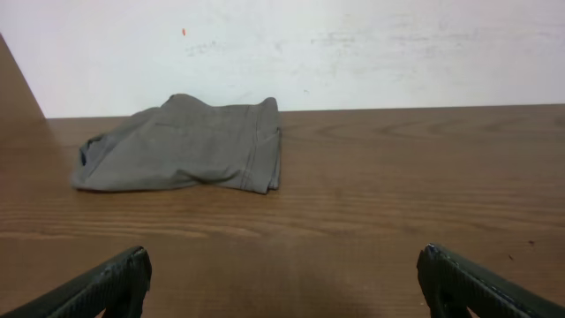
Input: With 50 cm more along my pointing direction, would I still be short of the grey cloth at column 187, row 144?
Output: No
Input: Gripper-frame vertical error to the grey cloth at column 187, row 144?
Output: Down by 10 cm
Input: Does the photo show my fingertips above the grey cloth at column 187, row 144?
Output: No
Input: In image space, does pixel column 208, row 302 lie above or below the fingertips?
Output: Below
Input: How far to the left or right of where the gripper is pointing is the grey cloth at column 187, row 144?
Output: Left by 15 cm
